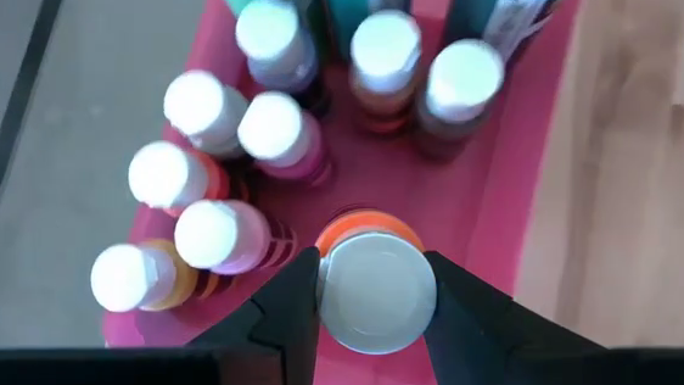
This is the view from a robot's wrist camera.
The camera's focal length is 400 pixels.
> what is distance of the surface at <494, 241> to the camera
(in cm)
23.7
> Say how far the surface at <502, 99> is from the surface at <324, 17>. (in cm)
12.1
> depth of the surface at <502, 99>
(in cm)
25.2
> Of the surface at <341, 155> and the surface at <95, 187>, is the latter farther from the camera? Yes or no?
Yes.
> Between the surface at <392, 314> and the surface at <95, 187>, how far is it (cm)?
136.1
